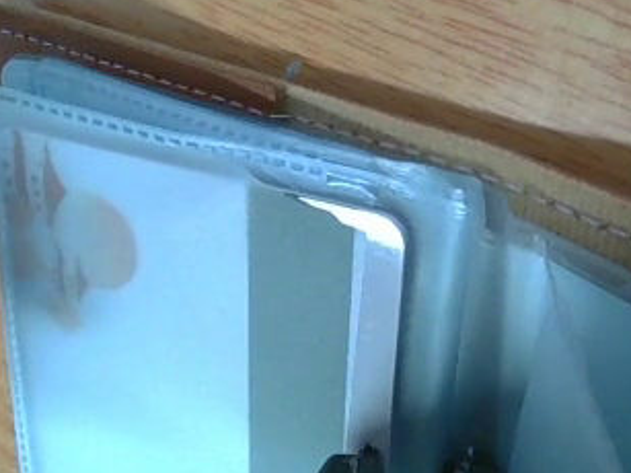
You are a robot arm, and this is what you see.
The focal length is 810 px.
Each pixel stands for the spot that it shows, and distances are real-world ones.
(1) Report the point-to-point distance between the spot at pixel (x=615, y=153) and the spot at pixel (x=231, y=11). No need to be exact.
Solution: roughly 2 inches
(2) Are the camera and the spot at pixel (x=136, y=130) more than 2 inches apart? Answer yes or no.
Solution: Yes.
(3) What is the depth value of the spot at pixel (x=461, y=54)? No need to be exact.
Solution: Somewhere near 3 inches.
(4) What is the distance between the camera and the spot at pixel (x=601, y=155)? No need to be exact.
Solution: The spot at pixel (x=601, y=155) sits about 3 inches away.
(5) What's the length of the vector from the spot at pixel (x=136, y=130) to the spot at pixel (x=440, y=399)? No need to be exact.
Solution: About 2 inches, straight-line.
